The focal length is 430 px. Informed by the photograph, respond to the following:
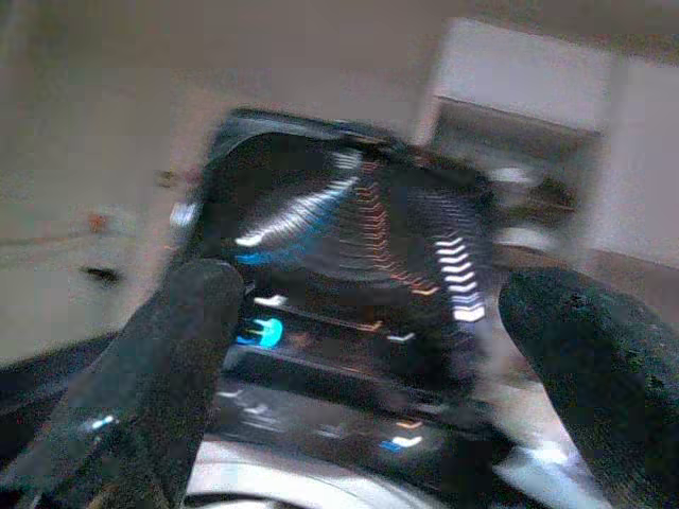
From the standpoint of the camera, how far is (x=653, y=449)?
2.47 inches

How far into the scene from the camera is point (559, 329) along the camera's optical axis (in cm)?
7.9

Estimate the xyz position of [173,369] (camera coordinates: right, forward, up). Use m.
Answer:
(-0.026, 0.065, -0.018)

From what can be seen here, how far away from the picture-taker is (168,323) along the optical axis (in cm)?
6.9

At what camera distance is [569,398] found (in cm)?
8.1

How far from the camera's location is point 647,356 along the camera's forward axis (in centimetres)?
6.4

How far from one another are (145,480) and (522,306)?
0.079 metres

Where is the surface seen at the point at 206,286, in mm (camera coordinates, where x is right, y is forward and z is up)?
(-26, 82, -7)

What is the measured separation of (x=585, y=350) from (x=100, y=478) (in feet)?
0.248

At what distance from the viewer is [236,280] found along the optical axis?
0.310 feet

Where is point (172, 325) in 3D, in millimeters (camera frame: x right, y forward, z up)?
(-27, 69, -12)

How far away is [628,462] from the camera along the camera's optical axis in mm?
67

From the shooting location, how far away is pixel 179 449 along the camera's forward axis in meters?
0.068

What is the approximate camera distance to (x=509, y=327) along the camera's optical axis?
0.335 ft
